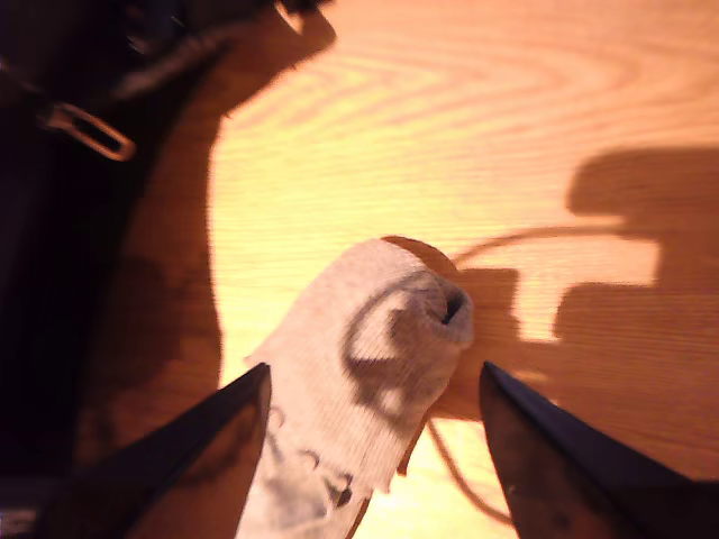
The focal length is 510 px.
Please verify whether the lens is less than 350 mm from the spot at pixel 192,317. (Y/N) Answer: Y
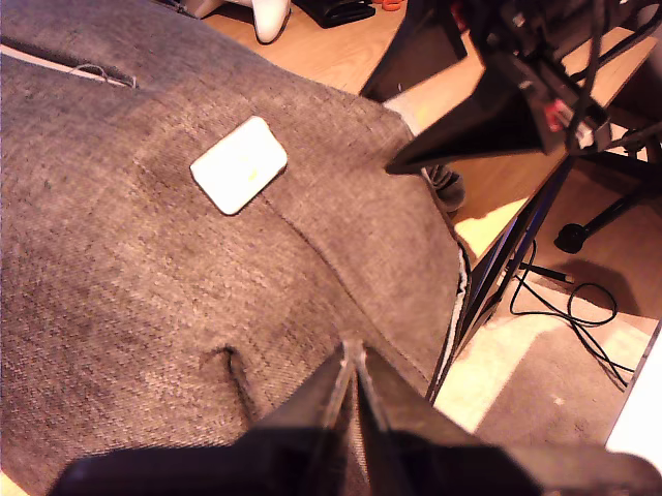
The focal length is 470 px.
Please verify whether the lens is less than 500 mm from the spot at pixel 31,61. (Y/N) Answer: Y
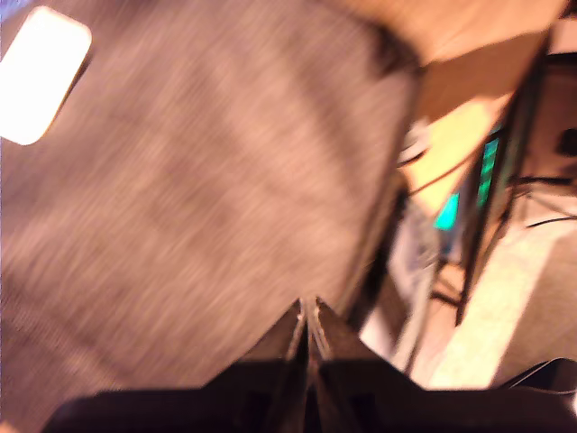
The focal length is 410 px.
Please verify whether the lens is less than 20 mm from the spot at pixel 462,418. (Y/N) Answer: N
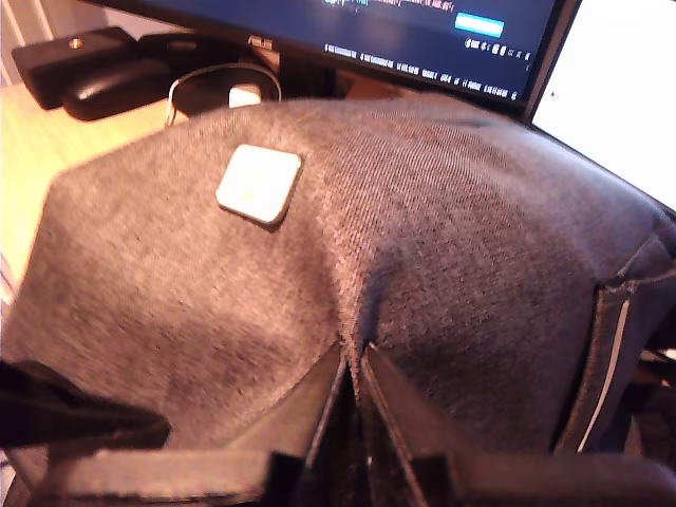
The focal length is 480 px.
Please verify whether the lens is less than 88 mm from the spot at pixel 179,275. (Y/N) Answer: N
